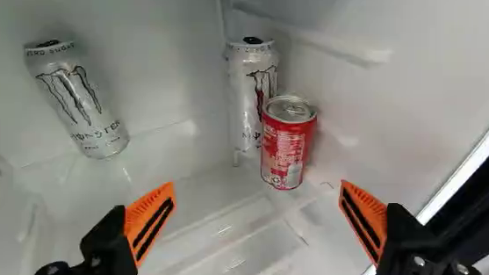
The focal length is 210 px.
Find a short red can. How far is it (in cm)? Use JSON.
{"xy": [286, 145], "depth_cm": 21.1}
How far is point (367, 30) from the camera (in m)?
0.162
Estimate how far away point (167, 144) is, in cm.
39.9
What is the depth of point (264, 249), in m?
0.377
